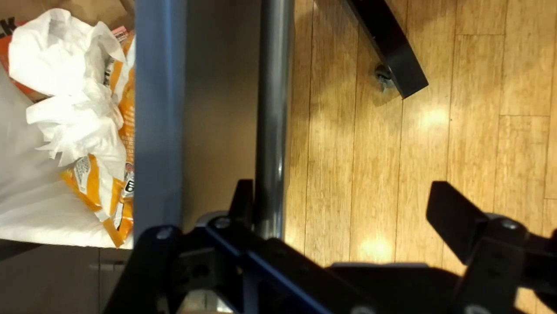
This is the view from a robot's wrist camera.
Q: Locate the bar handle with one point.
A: (273, 130)
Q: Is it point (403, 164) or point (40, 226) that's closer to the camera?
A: point (40, 226)
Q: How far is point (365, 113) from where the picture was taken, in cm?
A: 99.1
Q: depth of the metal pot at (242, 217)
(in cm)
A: not visible
